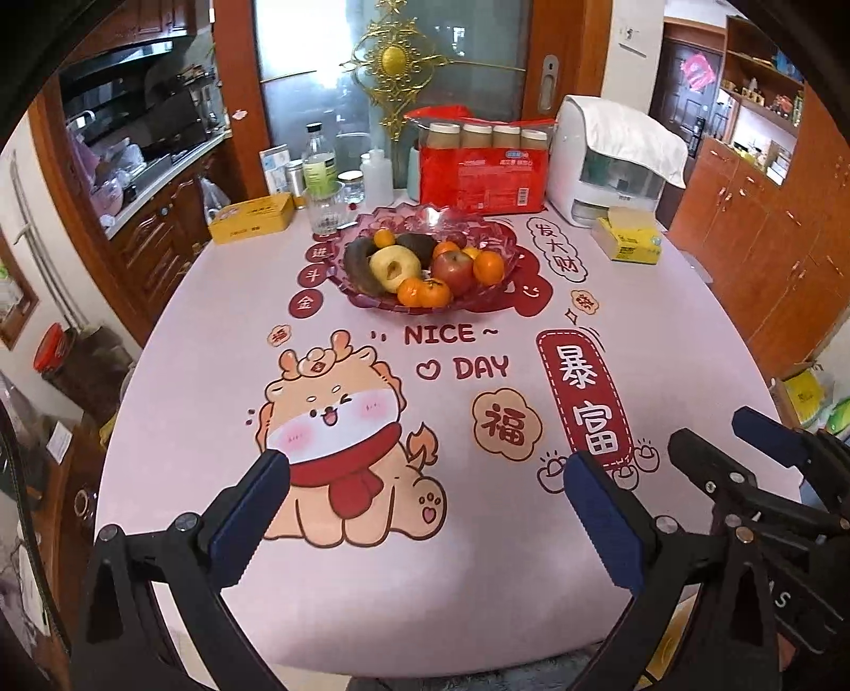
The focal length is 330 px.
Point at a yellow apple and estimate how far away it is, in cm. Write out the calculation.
Position in the image: (393, 267)
Edge pixels: (376, 280), (413, 253)
Apparent size = √((413 - 376)² + (280 - 253)²) = 46 px
Real size ≈ 6.2 cm
Depth = focal length × real size / apparent size = 330 × 6.2 / 46 = 44.5 cm
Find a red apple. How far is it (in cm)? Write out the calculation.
Position in the image: (453, 269)
Edge pixels: (438, 255), (473, 286)
Apparent size = √((473 - 438)² + (286 - 255)²) = 47 px
Real size ≈ 6.4 cm
Depth = focal length × real size / apparent size = 330 × 6.4 / 47 = 44.9 cm
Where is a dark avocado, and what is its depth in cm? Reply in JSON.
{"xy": [416, 244], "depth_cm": 46.9}
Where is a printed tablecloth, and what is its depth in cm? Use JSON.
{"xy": [691, 339], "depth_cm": 43.4}
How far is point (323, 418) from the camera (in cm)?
35.3
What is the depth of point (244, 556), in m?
0.072
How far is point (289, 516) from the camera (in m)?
0.283
